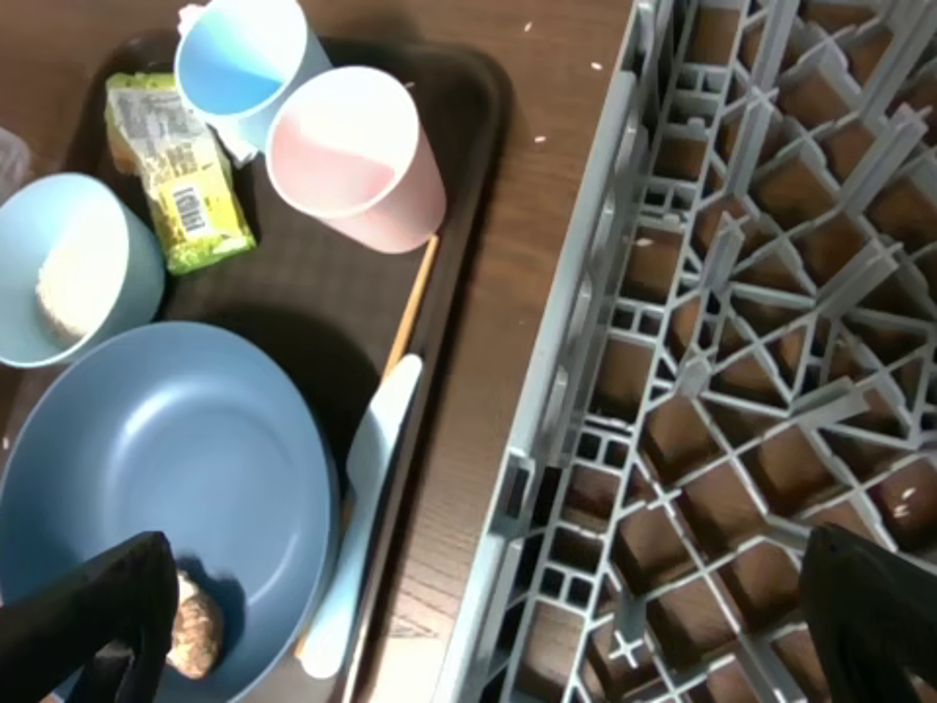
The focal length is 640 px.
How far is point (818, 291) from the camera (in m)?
0.291
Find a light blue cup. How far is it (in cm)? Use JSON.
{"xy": [65, 206], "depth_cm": 39.6}
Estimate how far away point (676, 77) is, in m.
0.335
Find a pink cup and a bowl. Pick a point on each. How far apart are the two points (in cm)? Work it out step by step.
Pink cup: at (352, 165), depth ≈ 33.0 cm
Bowl: at (168, 446), depth ≈ 37.5 cm
Gap in the image plane ≈ 19.4 cm
Depth gap = 37.5 - 33.0 = 4.5 cm
Distance = √(gap in the image plane² + depth gap²) = √(19.4² + 4.5²) = 19.9 cm
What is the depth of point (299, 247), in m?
0.387
